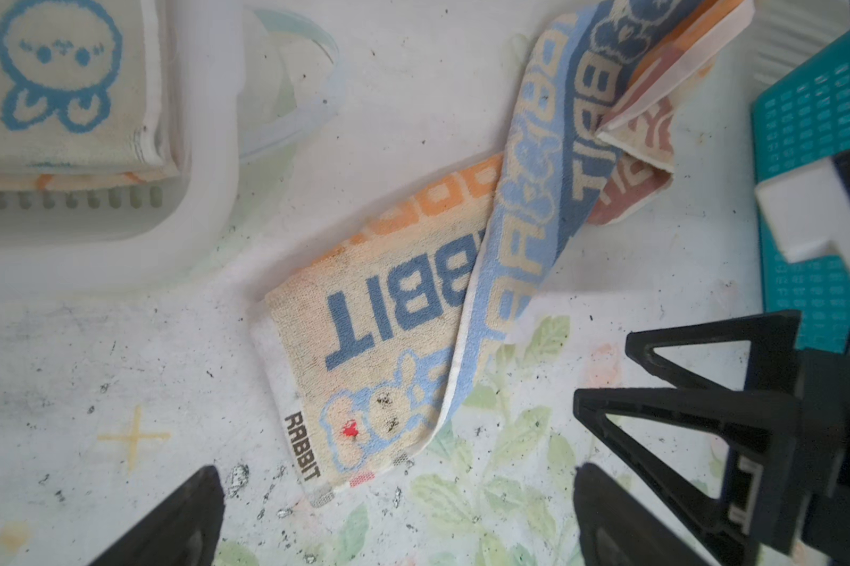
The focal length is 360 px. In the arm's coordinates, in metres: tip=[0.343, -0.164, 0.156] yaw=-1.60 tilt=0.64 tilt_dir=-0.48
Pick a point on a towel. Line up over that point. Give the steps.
Towel: pixel (35, 90)
Where the gripper would land: (328, 393)
Offset right in the image ≈ -0.134 m
Offset up in the image ≈ 0.136 m
Image right, in the arm's axes = (cos(yaw), sin(yaw)) = (cos(-1.60), sin(-1.60)) = (-0.029, -1.000)
Image up, in the arm's axes = (-sin(yaw), cos(yaw)) = (1.000, -0.029)
Move = offset right · image right + offset up · image up = -0.134 · (-0.029, -1.000) + 0.136 · (1.000, -0.029) = (0.140, 0.130) m
Goal = tip + move = (0.343, -0.164) + (0.140, 0.130) = (0.483, -0.034) m
Distance to move = √(0.140² + 0.130²) = 0.191 m
Lined up before moving (within 0.02 m)? 0.191 ≥ 0.02, so no
